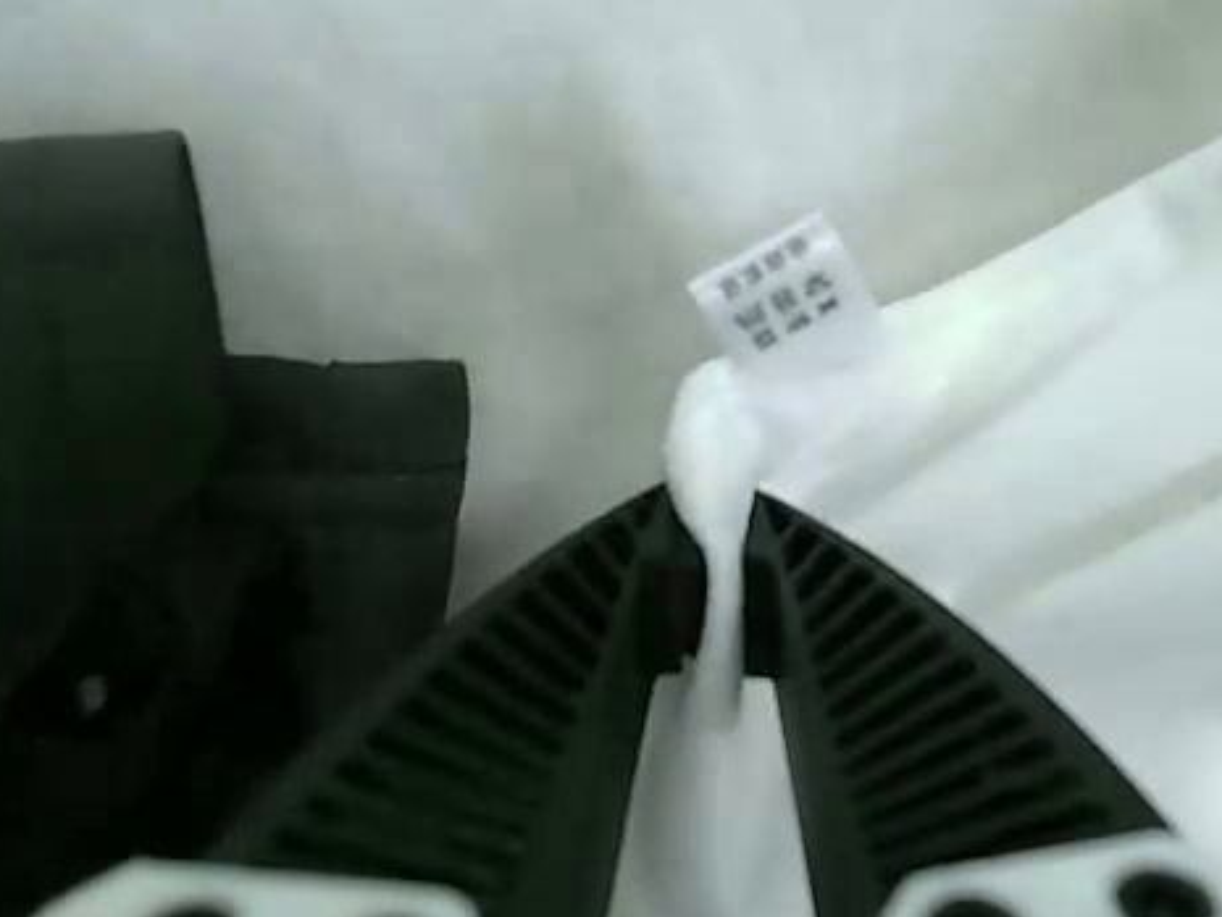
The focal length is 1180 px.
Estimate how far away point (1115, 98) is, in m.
0.128
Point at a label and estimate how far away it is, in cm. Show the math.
Location: (789, 308)
Edges: (724, 348), (860, 273)
Size in the image = √((860 - 724)² + (348 - 273)²) = 155 px
Actual size ≈ 1.8 cm
Distance = focal length × actual size / size in the image = 1180 × 1.8 / 155 = 13.7 cm
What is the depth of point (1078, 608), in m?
0.153
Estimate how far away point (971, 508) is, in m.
0.146
